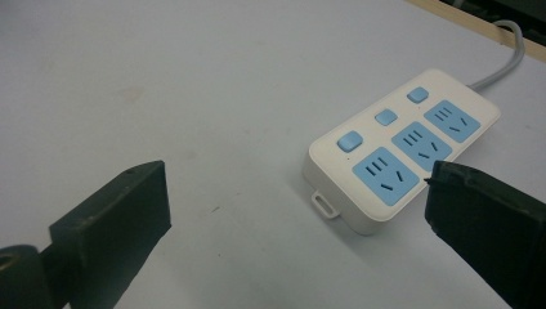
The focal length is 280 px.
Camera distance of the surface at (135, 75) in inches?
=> 10.3 inches
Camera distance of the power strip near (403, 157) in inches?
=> 7.6 inches
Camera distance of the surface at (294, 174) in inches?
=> 8.4 inches
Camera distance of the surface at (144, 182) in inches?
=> 3.1 inches
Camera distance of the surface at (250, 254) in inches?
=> 7.0 inches
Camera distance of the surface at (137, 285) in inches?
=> 6.4 inches
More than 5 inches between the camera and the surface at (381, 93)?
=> yes
